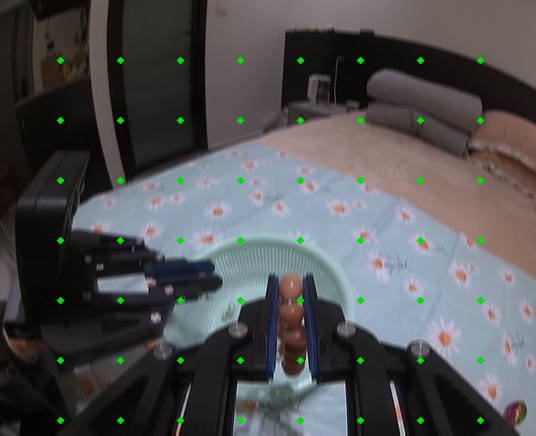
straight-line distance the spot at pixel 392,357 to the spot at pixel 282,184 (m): 0.54
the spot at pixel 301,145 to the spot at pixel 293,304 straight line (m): 0.78
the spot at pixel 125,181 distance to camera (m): 1.48
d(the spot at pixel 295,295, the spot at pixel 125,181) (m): 1.72
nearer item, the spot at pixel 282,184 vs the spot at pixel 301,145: spot at pixel 282,184
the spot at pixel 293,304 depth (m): 0.11
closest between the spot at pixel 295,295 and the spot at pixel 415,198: spot at pixel 295,295
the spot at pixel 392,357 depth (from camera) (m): 0.07
